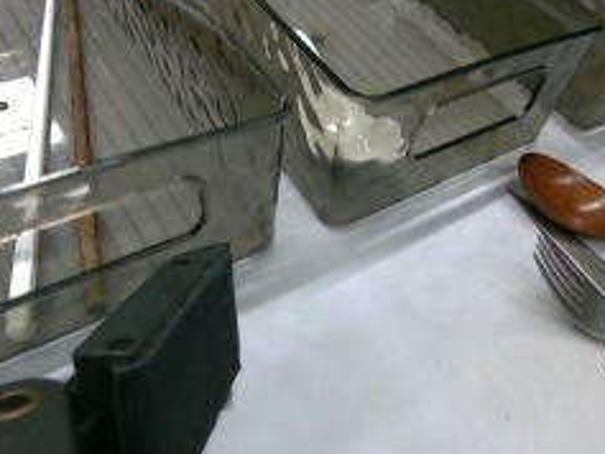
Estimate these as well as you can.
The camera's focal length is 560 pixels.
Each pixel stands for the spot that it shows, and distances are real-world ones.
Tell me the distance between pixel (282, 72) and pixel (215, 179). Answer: About 6.6 cm.
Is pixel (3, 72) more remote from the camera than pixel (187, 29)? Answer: Yep.
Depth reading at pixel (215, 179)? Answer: About 19.3 cm.
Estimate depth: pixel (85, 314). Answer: About 21.0 cm.
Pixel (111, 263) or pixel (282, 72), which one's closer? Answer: Pixel (111, 263).
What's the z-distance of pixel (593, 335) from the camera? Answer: About 22.7 cm.
